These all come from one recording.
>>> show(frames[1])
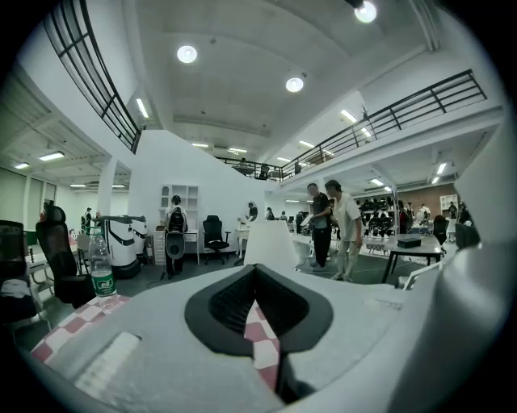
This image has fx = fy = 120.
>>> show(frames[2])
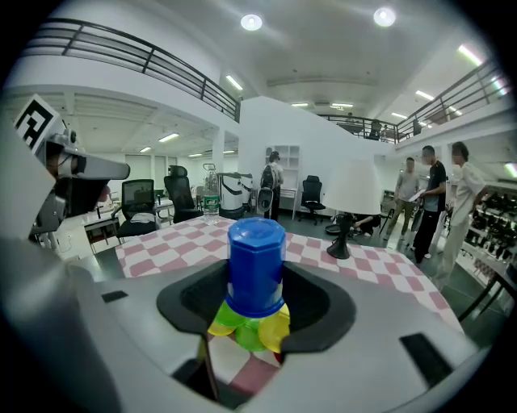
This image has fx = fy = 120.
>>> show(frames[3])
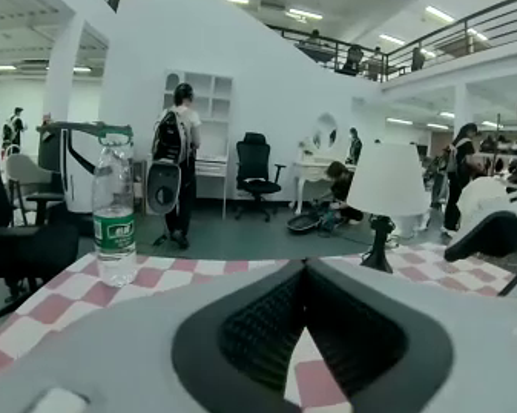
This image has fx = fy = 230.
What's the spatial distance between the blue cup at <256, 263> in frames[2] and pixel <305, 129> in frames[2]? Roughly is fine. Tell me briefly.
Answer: About 3.7 m.
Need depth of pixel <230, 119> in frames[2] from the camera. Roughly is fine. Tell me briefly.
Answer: 3.2 m, roughly.
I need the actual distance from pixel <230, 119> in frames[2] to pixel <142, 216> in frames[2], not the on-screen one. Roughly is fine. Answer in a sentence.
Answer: It comes to 3.4 m.
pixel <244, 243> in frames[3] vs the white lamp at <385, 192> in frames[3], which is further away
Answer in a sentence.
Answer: Pixel <244, 243> in frames[3] is further away.
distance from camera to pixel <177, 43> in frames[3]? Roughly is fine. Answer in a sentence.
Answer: Its depth is about 2.8 m.
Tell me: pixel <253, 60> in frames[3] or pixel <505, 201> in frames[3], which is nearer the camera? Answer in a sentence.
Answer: Pixel <505, 201> in frames[3] is closer to the camera.
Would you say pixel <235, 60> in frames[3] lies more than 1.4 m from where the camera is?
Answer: yes
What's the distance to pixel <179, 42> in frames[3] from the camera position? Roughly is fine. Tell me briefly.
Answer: Looks like 2.8 m.
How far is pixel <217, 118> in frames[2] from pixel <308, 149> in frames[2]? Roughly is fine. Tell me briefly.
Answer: Estimated: 2.6 m.
